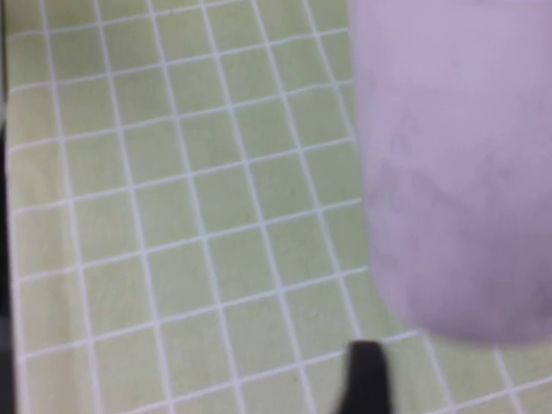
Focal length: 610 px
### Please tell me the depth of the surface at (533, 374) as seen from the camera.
0.389 m.

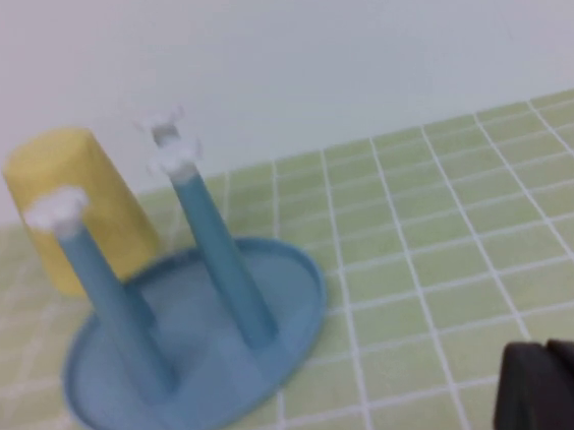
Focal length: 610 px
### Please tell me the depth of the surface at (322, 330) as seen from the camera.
0.408 m.

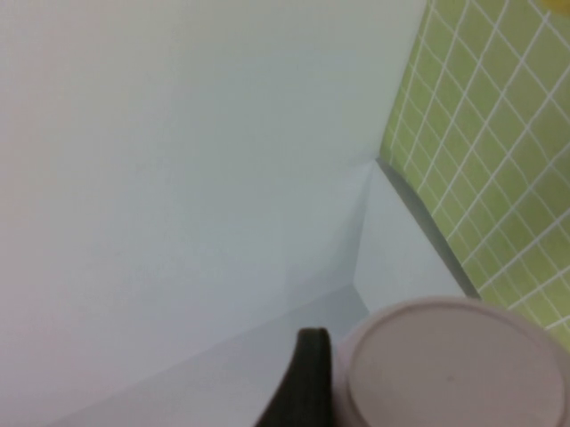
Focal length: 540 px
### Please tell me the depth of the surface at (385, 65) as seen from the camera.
0.661 m.

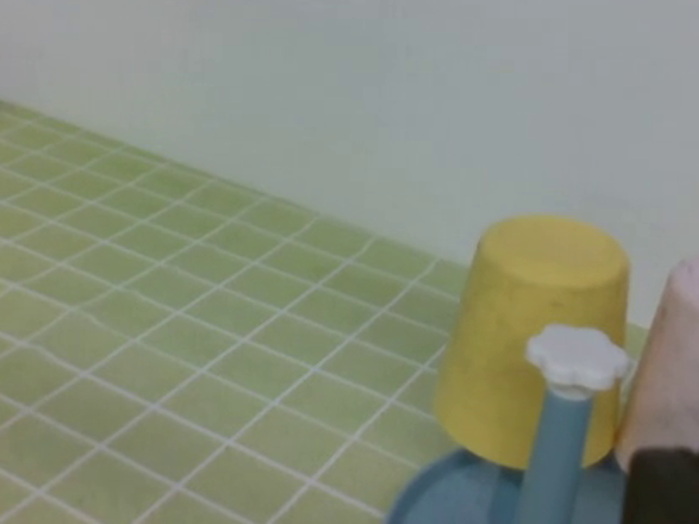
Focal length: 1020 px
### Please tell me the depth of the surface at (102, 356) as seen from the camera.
0.581 m.

